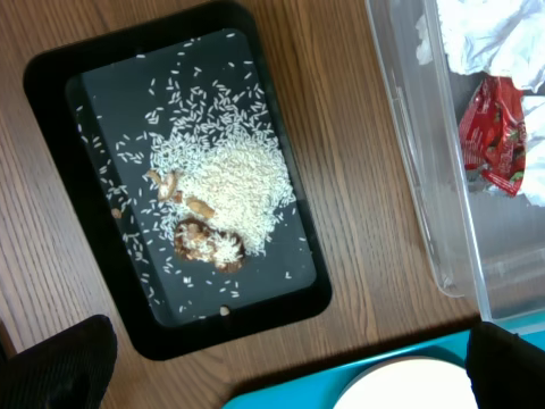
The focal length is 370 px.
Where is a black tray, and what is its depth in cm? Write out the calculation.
Location: (43, 80)
Endpoints: (131, 28), (225, 341)
Size in pixels = sqrt((225 - 131)^2 + (341 - 28)^2) = 327 px
Physical size ≈ 28.0 cm
Distance from the camera = focal length * physical size / size in pixels = 370 * 28.0 / 327 = 31.7 cm
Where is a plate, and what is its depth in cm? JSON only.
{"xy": [405, 391], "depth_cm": 38.9}
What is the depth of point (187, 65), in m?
0.32
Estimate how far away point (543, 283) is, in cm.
37.7
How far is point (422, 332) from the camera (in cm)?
38.6
